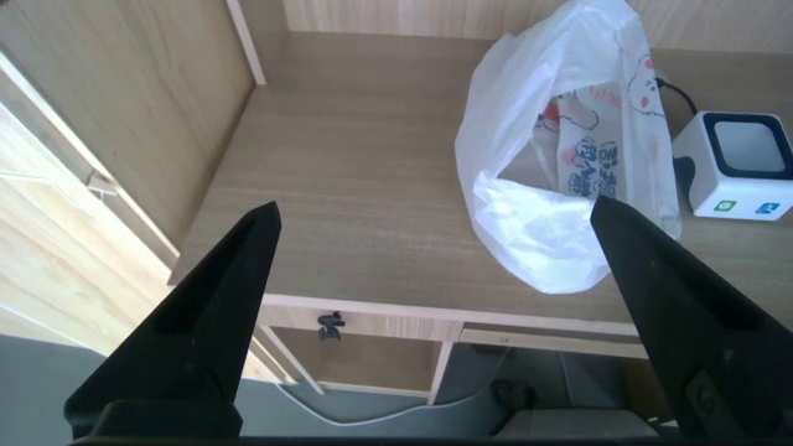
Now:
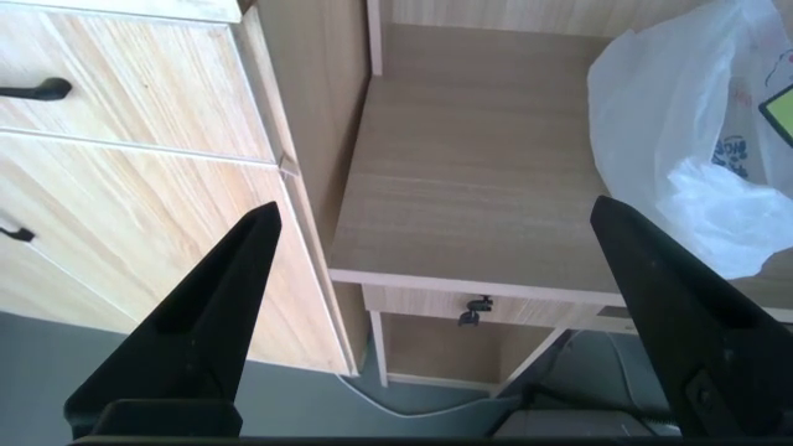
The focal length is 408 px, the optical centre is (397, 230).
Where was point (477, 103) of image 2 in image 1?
[357, 111]
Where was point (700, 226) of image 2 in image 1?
[515, 240]
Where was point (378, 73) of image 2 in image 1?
[262, 83]
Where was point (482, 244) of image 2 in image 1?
[327, 258]
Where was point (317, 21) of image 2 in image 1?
[132, 37]
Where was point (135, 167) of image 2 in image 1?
out of view
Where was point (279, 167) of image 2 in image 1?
[87, 186]
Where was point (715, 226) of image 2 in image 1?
[529, 240]
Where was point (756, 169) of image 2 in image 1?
[621, 176]
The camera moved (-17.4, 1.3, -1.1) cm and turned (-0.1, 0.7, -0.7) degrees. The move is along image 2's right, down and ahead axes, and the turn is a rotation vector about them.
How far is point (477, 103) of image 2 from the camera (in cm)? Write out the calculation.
In image 1: (357, 111)
Lens distortion: small
Without the rotation = (357, 111) rotated by (0.1, -0.7, 0.7) degrees = (353, 110)
Parallax in x = 353 - 477 = -124 px
Pixels from centre = 353 - 397 = -44 px
Depth = (focal length * move right - pixels from centre * move ahead) / parallax = (408 * (-17.4) - (-44) * (-1.1)) / (-124) = (-7099.2 - 48.4) / (-124) = -7147.6 / (-124) = 57.6 cm
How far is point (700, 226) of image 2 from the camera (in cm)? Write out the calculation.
In image 1: (515, 240)
Lens distortion: small
Without the rotation = (515, 240) rotated by (0.1, -0.7, 0.7) degrees = (509, 241)
Parallax in x = 509 - 700 = -191 px
Pixels from centre = 509 - 397 = 112 px
Depth = (focal length * move right - pixels from centre * move ahead) / parallax = (408 * (-17.4) - 112 * (-1.1)) / (-191) = (-7099.2 - (-123.2)) / (-191) = -6976 / (-191) = 36.5 cm
